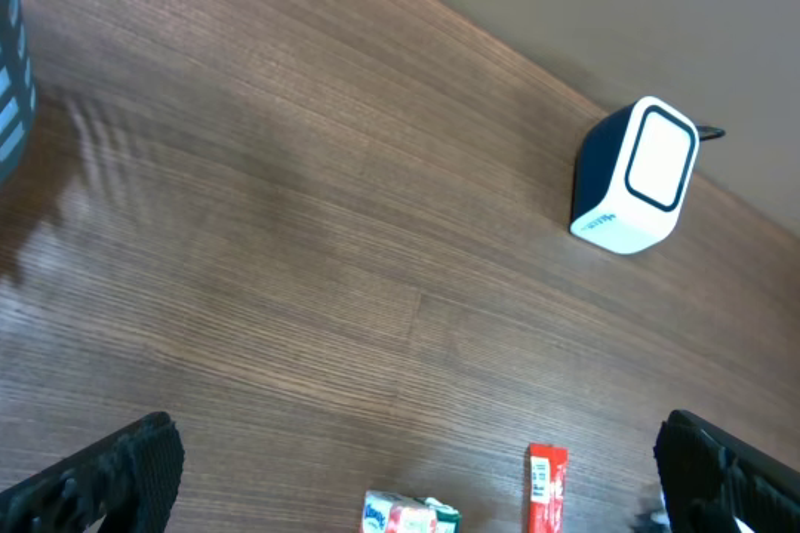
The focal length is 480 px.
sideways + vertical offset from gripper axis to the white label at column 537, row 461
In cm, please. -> 9.3 to the right / 23.6 down
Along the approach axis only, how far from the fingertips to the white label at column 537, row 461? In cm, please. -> 20.7
